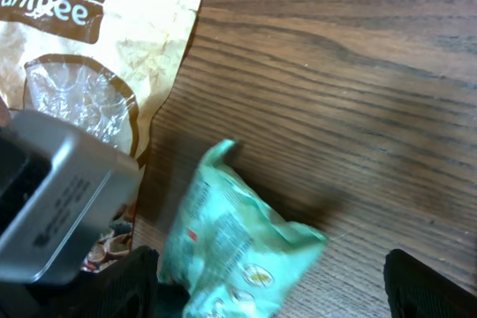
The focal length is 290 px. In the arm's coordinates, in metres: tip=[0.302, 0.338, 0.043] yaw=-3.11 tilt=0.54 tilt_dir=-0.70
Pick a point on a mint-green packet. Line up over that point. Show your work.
Mint-green packet: pixel (239, 254)
Going straight down, the gripper lands at: (305, 235)
Error right in the image ≈ -0.026 m
Error up in the image ≈ -0.009 m
Image right, in the arm's axes = (cos(yaw), sin(yaw)) = (cos(-3.11), sin(-3.11)) = (-1.000, -0.032)
Image up, in the arm's axes = (-sin(yaw), cos(yaw)) = (0.032, -1.000)
Move = error right × image right + error up × image up = -0.026 × (-1.000, -0.032) + (-0.009) × (0.032, -1.000) = (0.026, 0.010) m
Goal = tip + move = (0.302, 0.338) + (0.026, 0.010) = (0.328, 0.348) m
Distance to move = √(0.026² + 0.010²) = 0.028 m
Lined up to begin with (within 0.02 m)? 0.028 ≥ 0.02, so no
